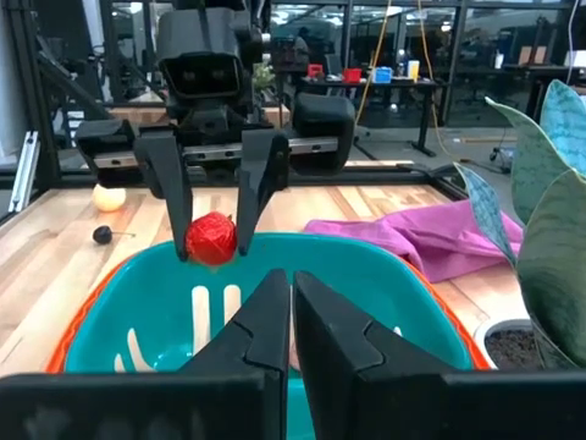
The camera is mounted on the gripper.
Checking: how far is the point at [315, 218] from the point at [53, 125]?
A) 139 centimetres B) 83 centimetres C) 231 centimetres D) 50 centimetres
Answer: D)
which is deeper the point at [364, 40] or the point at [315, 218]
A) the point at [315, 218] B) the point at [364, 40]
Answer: B)
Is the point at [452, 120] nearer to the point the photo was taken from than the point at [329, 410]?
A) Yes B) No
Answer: B)
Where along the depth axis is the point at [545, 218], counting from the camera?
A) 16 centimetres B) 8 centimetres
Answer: A)
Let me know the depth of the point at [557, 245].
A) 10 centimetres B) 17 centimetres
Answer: B)
